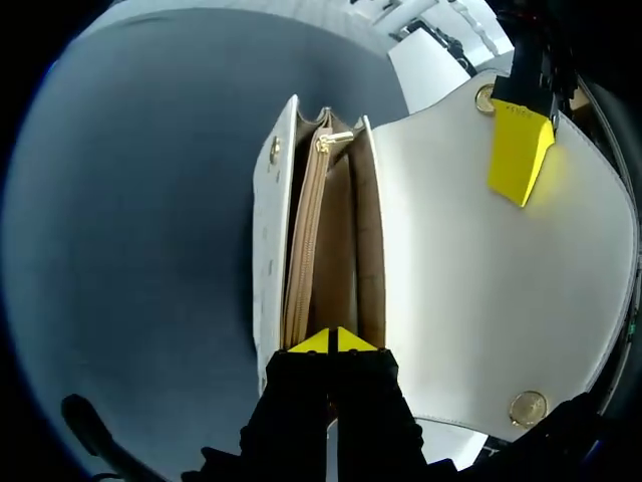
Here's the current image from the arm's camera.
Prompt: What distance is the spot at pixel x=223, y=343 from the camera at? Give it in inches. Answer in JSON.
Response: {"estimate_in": 6.9}

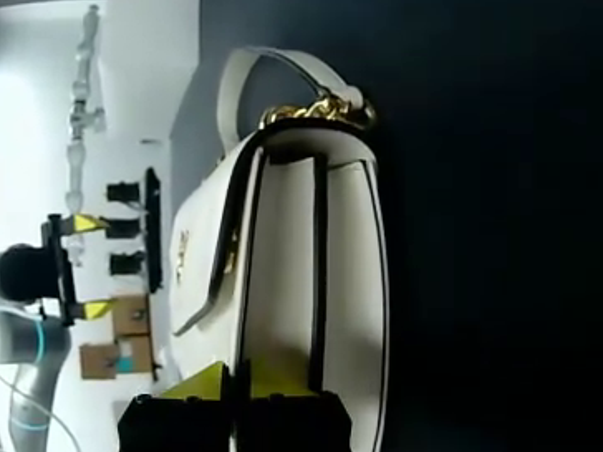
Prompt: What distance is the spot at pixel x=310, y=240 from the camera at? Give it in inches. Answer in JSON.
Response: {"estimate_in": 4.7}

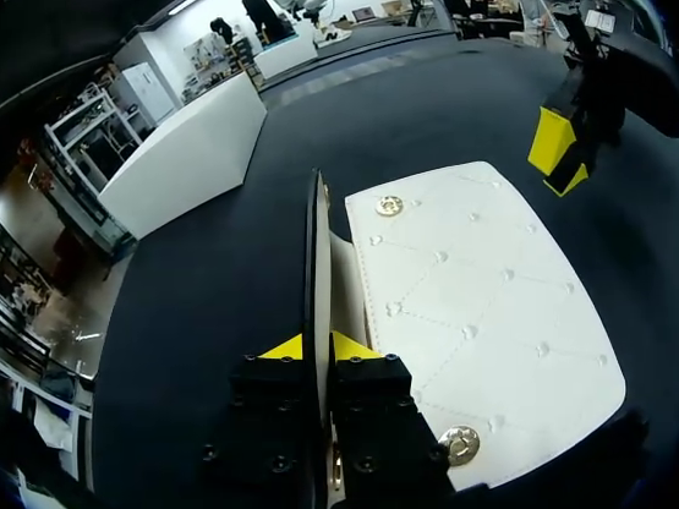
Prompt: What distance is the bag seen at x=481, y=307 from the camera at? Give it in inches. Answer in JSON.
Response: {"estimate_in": 6.5}

